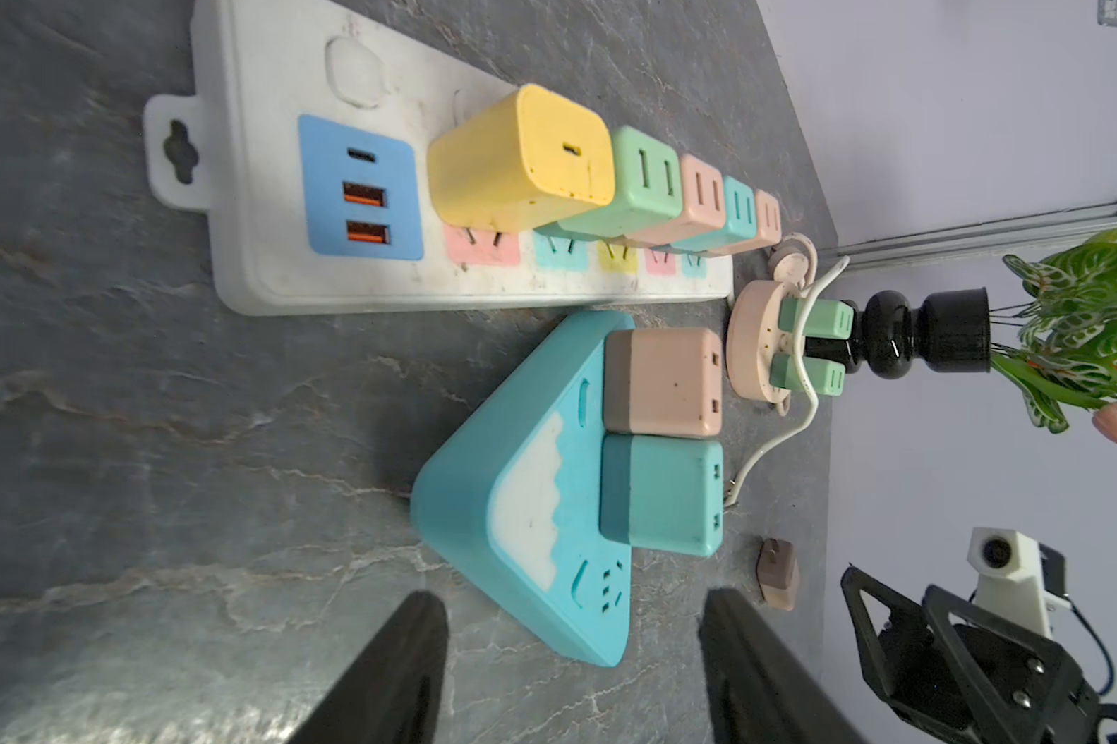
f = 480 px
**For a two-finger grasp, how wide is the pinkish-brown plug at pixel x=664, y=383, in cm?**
Approx. 4.6 centimeters

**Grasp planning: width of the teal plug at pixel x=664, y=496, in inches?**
Approx. 1.8 inches

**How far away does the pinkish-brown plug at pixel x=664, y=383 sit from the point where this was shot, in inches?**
Approx. 7.4 inches

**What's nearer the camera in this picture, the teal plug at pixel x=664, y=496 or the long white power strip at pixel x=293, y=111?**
The long white power strip

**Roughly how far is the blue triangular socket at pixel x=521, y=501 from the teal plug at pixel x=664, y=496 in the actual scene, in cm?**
Approx. 6.6 centimeters

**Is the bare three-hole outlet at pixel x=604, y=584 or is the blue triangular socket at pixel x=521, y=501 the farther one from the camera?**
The bare three-hole outlet

